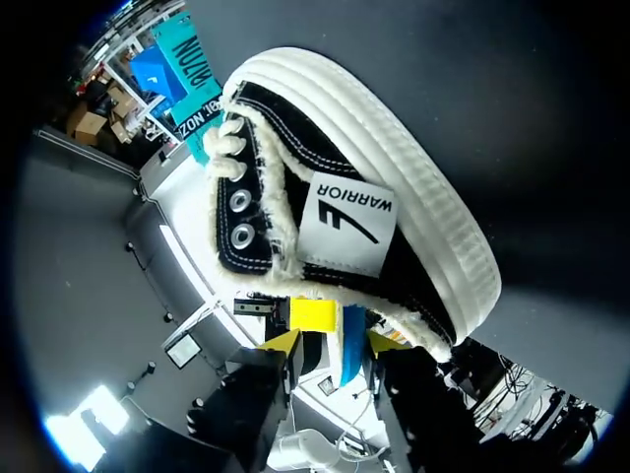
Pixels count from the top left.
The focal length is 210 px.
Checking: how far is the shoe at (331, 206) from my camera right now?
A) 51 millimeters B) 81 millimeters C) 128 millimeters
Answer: B) 81 millimeters
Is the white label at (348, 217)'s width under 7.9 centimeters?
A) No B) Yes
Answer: B) Yes
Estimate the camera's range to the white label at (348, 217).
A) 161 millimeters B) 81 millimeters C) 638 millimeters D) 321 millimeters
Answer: B) 81 millimeters
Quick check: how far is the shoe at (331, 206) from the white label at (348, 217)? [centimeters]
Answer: 0.8 centimeters
